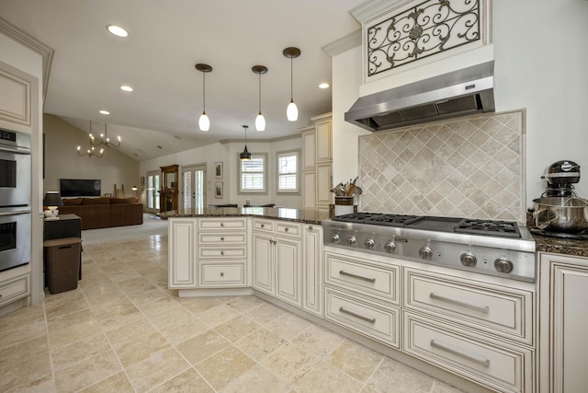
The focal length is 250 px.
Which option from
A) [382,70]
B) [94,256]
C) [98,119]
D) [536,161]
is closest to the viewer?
[536,161]

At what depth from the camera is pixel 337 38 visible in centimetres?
246

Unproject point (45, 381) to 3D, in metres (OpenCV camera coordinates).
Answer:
(-1.46, 1.08, 1.49)

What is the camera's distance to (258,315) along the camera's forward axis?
229 centimetres

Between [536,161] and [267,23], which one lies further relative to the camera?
[267,23]

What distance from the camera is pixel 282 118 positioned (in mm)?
5297

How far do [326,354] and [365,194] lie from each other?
138 cm

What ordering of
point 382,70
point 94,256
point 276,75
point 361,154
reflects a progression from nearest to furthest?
point 382,70 → point 361,154 → point 276,75 → point 94,256

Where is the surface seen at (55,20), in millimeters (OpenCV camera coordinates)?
(-2085, -1535, 2217)

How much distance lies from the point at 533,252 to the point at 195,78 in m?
3.77

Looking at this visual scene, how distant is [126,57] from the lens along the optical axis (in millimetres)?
2842

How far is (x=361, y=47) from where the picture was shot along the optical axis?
246cm

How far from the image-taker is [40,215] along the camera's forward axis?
2.63 metres

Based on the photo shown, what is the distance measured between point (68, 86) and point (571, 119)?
5.46 meters

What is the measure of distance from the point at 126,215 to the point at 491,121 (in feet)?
29.9

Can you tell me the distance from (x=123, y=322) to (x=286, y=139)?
5735 millimetres

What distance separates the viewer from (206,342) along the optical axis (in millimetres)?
1880

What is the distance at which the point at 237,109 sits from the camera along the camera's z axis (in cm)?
468

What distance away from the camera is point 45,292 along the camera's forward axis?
281cm

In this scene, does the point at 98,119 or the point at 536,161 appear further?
the point at 98,119

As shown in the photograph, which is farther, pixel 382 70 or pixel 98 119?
pixel 98 119

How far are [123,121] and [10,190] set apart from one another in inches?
153

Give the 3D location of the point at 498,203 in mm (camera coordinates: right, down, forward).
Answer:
(1429, 51, 1772)
